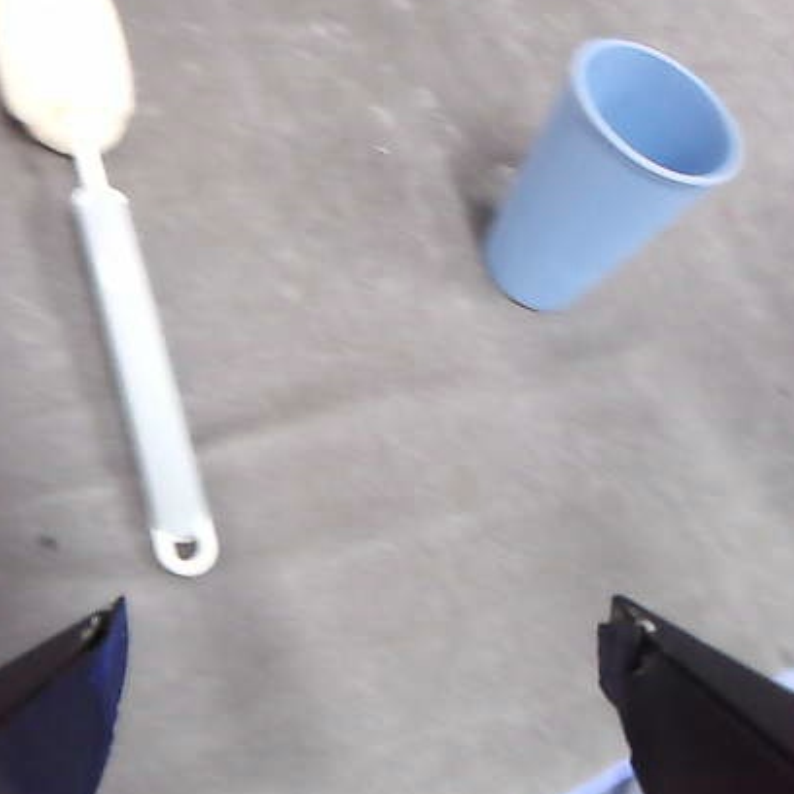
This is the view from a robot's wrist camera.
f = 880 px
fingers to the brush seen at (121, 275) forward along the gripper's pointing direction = 23 centimeters
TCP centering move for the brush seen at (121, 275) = Left: 10 centimeters; up: 2 centimeters
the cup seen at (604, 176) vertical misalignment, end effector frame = Up: 5 centimeters
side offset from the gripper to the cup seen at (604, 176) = Right: 9 centimeters
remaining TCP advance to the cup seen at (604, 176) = 25 centimeters
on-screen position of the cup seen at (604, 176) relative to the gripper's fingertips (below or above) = Above
